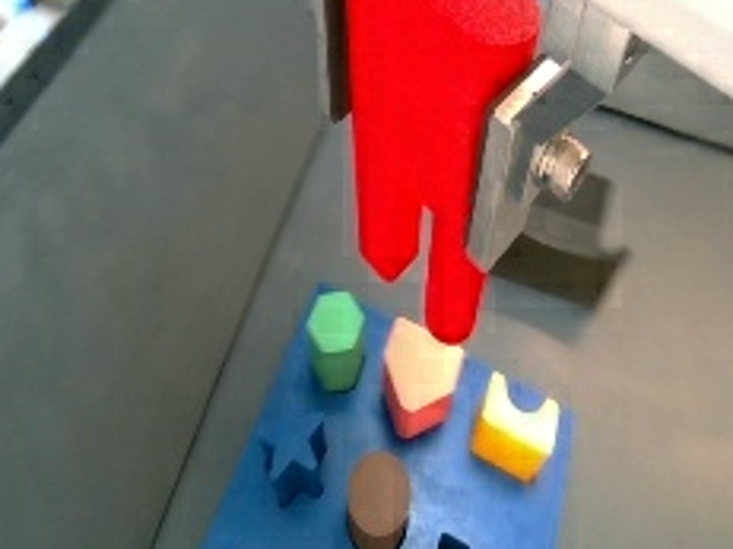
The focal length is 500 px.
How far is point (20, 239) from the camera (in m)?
0.340
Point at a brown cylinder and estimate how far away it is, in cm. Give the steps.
Pixel: (382, 483)
Edge pixels: (350, 506), (407, 506)
Size in the image = 407 - 350 = 57 px
True size ≈ 3.6 cm
Depth = focal length · true size / size in the image = 500 · 3.6 / 57 = 31.6 cm
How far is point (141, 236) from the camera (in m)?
0.403
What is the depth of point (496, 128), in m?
0.109
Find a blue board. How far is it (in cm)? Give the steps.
Pixel: (490, 537)
Edge pixels: (235, 479), (558, 528)
Size in the image = √((558 - 235)² + (528 - 479)²) = 327 px
True size ≈ 23.6 cm
Depth = focal length · true size / size in the image = 500 · 23.6 / 327 = 36.1 cm
